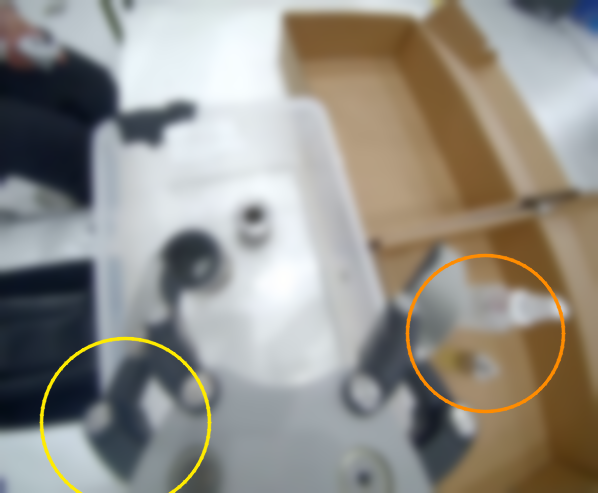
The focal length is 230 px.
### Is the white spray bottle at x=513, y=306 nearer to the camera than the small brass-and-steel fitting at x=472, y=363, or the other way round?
white spray bottle

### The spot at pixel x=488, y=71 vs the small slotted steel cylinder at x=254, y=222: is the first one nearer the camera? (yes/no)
no

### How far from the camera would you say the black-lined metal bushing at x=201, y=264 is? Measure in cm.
24.6

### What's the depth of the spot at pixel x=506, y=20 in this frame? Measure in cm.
159.9

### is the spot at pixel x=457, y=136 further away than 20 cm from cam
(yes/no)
yes

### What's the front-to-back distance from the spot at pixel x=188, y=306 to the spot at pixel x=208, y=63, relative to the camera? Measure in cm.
9.2

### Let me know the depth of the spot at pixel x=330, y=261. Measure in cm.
24.1

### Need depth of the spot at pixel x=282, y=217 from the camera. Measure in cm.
27.2

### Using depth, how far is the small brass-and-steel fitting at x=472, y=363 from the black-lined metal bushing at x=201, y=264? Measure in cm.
29.7

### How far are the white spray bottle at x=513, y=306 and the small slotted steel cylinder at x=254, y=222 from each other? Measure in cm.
22.0

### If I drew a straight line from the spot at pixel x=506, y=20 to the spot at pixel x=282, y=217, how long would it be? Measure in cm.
294.5

